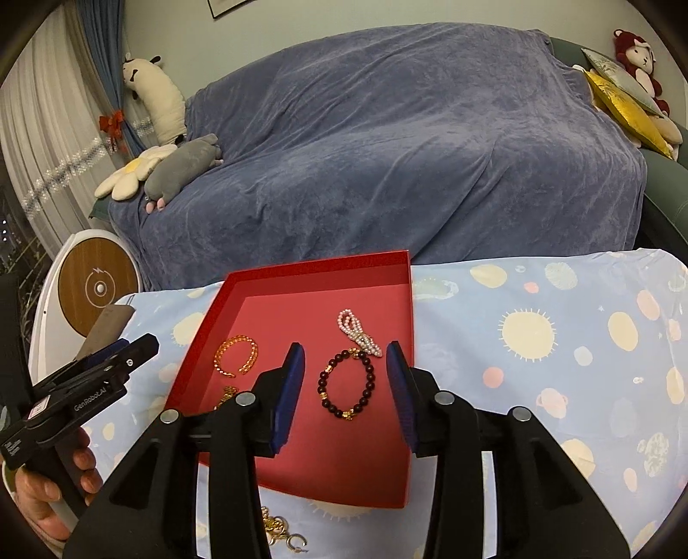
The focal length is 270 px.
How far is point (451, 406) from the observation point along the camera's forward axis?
2.77 inches

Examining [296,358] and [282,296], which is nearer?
[296,358]

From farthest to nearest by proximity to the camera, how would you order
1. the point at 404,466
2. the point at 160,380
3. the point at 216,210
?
the point at 216,210 > the point at 160,380 > the point at 404,466

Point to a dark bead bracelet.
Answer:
[346,383]

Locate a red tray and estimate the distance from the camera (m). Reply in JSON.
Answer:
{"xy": [320, 268], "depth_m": 0.311}

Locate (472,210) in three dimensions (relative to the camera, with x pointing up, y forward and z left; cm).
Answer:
(18.6, 64.5, -34.8)

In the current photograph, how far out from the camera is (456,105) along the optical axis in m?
0.773

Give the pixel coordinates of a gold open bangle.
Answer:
(236,354)

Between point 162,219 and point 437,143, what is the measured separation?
3.443 feet

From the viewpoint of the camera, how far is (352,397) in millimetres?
226

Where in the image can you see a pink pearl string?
[360,330]

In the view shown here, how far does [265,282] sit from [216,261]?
0.689 meters

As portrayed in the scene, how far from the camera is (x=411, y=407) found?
0.247 feet

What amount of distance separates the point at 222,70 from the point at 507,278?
1.752 meters

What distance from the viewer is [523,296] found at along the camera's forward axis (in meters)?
0.251

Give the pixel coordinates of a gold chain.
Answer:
[279, 530]

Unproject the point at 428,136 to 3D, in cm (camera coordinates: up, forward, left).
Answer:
(41.6, 66.9, -24.5)

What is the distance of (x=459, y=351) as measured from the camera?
22.8 centimetres

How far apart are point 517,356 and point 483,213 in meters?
0.542

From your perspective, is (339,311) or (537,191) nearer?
(339,311)

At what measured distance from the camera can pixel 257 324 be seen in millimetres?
323

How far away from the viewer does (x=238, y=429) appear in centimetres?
6.0
